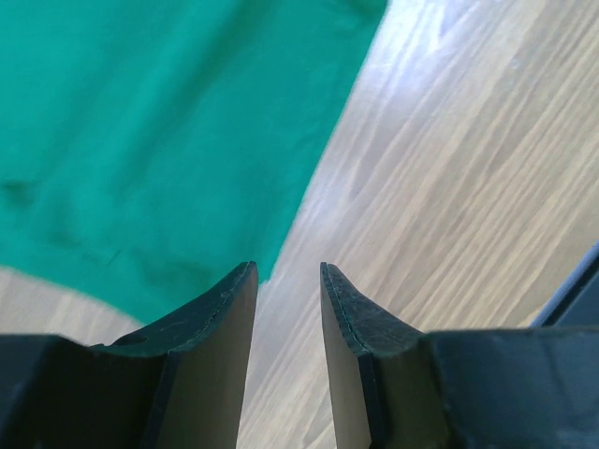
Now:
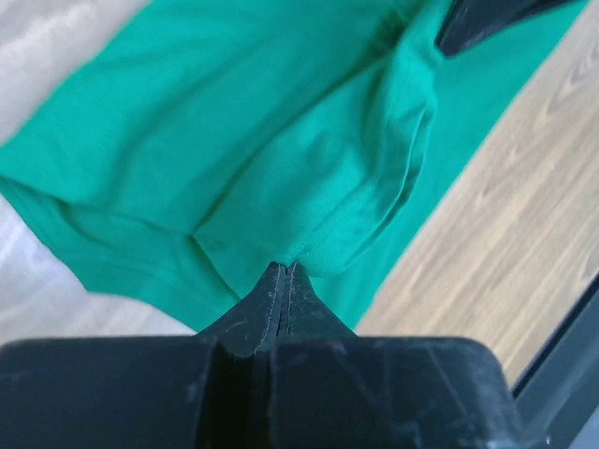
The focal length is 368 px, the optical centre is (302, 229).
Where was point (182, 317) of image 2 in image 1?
[46, 272]
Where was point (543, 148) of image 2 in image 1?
out of view
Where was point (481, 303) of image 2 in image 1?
[473, 198]
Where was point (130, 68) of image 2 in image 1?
out of view
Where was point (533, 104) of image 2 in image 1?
out of view
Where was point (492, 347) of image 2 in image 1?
[505, 254]
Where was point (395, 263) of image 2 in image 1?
[309, 164]
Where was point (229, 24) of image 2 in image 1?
out of view
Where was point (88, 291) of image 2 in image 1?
out of view
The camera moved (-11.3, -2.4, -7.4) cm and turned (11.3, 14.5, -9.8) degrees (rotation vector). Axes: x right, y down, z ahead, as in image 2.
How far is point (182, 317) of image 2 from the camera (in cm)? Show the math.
Same point in image 1: (46, 272)
Lens distortion: small
Corrected for the turn = (46, 272) rotated by (-11.3, -14.5, 9.8) degrees = (-153, 302)
Shift in x = -153 - 182 = -335 px
Pixels from centre = -153 - 302 = -455 px
Depth = (focal length · move right - pixels from centre · move ahead) / shift = (368 · (-11.3) - (-455) · (-7.4)) / (-335) = (-4158.4 - 3367) / (-335) = -7525.4 / (-335) = 22.5 cm
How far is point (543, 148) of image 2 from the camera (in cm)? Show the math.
Same point in image 1: out of view, so can't triangulate
Depth by eye ≈ 31.1 cm
